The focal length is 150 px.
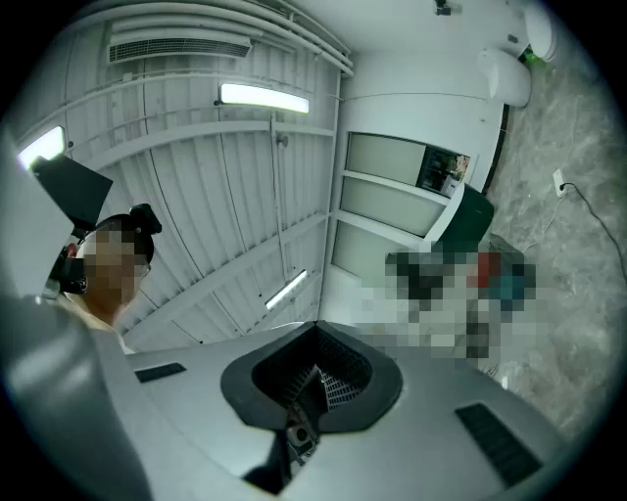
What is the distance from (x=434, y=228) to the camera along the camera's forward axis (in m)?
2.108

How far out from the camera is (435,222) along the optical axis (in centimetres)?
225.7

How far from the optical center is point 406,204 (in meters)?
2.457

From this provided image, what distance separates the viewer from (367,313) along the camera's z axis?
14.036ft

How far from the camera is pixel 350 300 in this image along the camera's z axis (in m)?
4.549

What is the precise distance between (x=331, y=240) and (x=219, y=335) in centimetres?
331.5

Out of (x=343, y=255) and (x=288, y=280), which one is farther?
(x=343, y=255)

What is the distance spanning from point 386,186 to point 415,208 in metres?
0.693

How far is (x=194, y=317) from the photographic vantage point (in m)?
1.725

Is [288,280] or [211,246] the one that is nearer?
[211,246]

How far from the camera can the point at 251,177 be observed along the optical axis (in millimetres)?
1715

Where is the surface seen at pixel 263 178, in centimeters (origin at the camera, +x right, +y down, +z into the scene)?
(-68.9, -98.3, 185.9)

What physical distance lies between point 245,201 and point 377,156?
2406 millimetres

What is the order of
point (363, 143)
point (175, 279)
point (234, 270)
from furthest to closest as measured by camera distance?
point (363, 143) → point (234, 270) → point (175, 279)

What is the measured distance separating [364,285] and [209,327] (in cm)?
369.6

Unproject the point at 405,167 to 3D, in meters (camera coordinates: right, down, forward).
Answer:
(1.599, -1.445, 2.158)

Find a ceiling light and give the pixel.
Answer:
(263, 96)

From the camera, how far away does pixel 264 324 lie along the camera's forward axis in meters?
3.110
